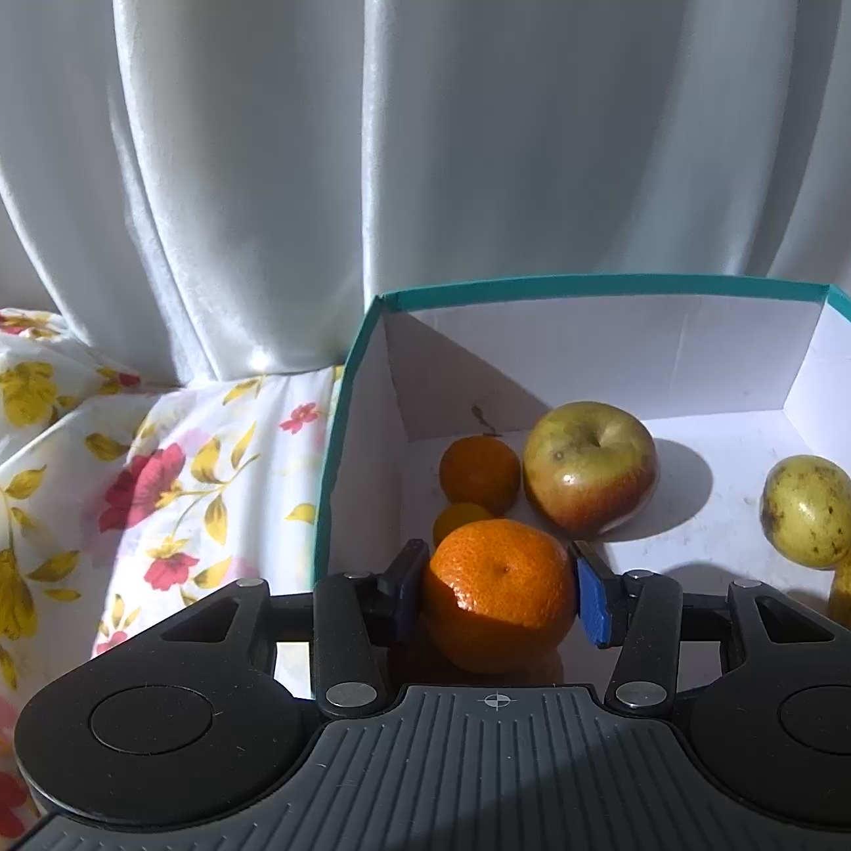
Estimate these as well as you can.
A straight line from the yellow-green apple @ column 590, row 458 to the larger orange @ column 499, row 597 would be 12.0 centimeters long.
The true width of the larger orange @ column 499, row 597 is 4.0 centimeters.
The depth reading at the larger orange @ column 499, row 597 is 11.5 centimeters.
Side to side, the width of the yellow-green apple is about 6.6 centimeters.
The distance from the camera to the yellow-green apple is 22.3 centimeters.
